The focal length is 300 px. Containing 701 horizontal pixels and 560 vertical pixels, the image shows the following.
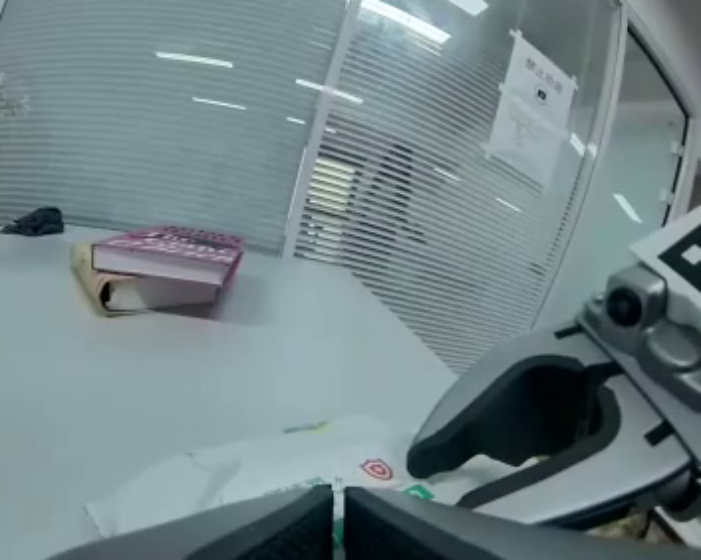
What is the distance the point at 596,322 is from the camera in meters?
0.120

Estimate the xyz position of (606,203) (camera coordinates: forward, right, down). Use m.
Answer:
(1.253, 1.253, -0.429)

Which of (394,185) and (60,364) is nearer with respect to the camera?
(60,364)

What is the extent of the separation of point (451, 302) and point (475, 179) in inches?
17.43

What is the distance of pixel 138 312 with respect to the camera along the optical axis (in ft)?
1.023

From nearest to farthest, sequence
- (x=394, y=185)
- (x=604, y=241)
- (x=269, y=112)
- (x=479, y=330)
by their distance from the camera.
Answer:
(x=269, y=112)
(x=394, y=185)
(x=479, y=330)
(x=604, y=241)

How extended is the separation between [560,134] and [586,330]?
1.291m

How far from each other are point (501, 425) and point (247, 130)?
0.884 m

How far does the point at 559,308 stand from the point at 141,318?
1.658 metres

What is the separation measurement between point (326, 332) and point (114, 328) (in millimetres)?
263

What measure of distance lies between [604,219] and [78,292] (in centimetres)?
190.4

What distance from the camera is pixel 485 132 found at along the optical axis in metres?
0.948

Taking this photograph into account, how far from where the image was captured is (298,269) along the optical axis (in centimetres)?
75.7

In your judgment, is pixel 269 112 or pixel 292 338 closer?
pixel 292 338

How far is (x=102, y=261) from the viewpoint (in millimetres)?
283

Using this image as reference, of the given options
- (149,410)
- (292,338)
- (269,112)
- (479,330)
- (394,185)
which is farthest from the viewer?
(479,330)

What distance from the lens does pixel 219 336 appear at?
1.034ft

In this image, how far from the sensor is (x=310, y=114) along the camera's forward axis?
2.659 feet

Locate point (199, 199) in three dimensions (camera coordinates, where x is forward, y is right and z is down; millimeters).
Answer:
(791, -415, -236)

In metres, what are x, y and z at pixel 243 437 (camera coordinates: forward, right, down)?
(0.183, -0.076, 0.109)

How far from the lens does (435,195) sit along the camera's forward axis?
965 millimetres

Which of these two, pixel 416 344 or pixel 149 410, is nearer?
pixel 149 410

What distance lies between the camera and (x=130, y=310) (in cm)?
30.5
